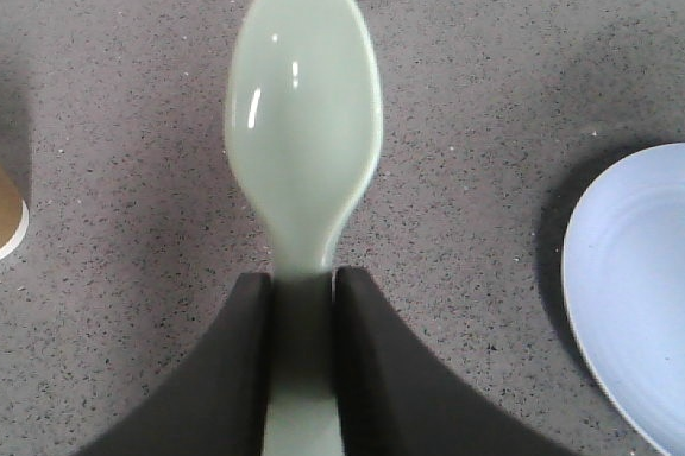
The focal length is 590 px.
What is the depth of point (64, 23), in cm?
49.3
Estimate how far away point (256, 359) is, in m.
0.085
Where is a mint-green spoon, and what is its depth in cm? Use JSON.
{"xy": [303, 103], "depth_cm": 12.9}
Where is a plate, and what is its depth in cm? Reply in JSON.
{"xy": [628, 241], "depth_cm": 40.3}
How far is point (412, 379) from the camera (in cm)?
7.8
